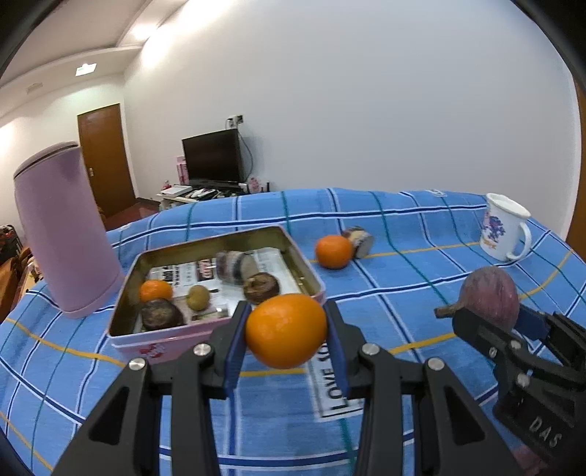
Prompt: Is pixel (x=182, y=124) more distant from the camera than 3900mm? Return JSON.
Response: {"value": false}

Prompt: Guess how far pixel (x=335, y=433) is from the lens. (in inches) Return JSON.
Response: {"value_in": 4.4}

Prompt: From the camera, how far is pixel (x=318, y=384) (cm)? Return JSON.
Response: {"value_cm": 15.0}

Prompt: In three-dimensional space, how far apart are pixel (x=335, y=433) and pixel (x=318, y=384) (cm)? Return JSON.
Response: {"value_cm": 4.4}

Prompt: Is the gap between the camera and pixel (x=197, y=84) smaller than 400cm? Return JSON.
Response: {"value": true}

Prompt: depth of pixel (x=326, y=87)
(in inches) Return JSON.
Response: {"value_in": 43.6}

